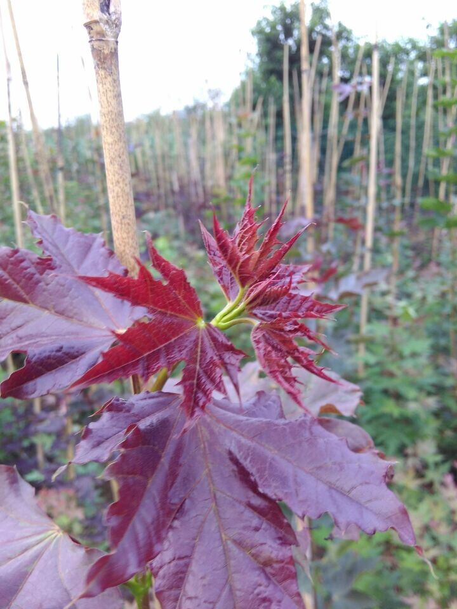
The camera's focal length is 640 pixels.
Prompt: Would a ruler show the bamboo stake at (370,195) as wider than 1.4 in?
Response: no

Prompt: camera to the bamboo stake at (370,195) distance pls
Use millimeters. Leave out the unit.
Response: 2109

